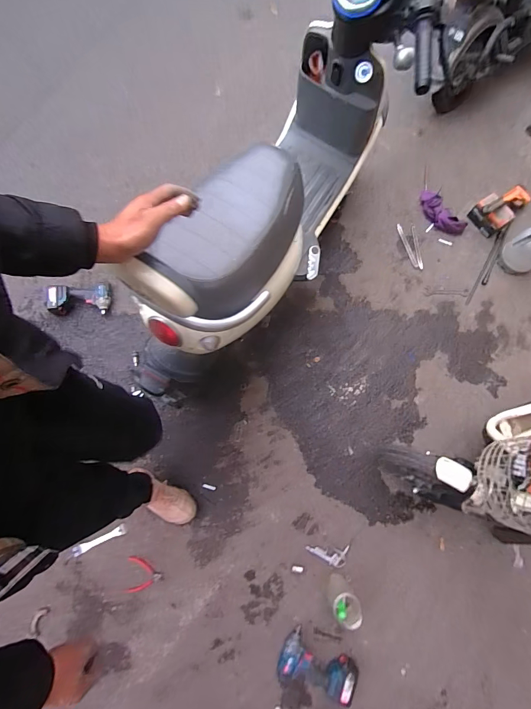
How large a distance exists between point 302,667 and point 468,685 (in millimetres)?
590

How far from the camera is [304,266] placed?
4.040 ft

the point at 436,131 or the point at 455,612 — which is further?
the point at 436,131

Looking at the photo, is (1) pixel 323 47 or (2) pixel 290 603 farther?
(2) pixel 290 603

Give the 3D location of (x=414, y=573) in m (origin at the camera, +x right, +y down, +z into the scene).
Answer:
(0.566, 0.831, 1.331)

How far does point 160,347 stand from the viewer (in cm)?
105.1

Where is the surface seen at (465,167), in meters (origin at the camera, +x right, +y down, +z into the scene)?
(0.985, -0.921, 1.726)

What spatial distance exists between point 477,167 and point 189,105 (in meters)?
1.508

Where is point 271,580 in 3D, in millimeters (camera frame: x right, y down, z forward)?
(21, 828, 1285)

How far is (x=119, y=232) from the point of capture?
46.9cm

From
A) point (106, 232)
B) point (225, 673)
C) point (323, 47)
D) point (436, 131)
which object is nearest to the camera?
point (106, 232)

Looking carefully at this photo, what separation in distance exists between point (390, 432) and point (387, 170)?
1.250 m

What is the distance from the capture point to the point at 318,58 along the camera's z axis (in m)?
1.043

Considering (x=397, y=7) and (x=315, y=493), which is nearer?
(x=397, y=7)

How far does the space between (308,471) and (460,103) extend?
1.918 meters

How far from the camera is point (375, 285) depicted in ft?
5.159

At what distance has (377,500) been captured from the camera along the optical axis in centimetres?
134.9

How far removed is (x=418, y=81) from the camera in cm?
69.0

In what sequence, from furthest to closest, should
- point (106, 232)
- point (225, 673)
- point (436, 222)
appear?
1. point (436, 222)
2. point (225, 673)
3. point (106, 232)

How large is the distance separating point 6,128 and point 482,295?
2.509 meters

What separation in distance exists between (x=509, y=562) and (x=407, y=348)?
0.882m

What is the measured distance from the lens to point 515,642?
1259mm

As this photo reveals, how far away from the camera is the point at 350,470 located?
4.511 ft
